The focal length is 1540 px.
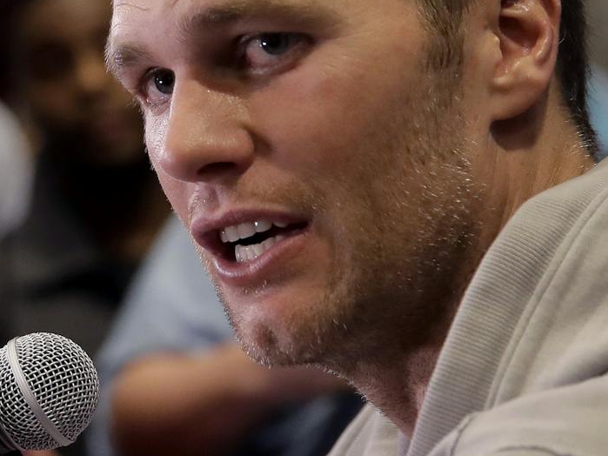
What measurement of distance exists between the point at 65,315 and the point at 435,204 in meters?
1.95

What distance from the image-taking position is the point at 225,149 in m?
1.34

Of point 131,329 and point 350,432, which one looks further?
point 131,329

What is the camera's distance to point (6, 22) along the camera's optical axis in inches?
171

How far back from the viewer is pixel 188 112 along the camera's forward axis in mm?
1356

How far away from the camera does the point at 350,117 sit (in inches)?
52.8

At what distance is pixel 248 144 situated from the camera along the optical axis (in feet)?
4.42

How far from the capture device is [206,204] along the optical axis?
1.39 m

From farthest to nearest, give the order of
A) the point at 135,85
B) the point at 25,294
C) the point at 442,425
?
the point at 25,294 > the point at 135,85 > the point at 442,425

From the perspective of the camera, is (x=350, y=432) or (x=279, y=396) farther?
(x=279, y=396)

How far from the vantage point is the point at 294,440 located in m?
2.64

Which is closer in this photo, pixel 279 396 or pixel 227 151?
pixel 227 151

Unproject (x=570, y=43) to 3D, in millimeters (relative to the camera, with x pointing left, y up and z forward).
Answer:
(-256, 178, 1502)

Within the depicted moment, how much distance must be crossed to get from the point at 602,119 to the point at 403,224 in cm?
203

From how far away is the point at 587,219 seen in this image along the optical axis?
3.95 ft

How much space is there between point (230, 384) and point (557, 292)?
63.2 inches

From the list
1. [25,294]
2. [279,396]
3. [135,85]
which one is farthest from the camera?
[25,294]

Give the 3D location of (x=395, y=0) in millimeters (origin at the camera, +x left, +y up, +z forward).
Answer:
(-80, 199, 1355)

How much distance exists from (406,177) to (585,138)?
25 cm

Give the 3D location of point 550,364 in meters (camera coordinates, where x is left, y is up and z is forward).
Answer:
(-0.18, -0.10, 1.17)

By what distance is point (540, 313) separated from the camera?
1.18m

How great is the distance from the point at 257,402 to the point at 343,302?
1.38 m

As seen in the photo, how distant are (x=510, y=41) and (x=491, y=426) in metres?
0.45
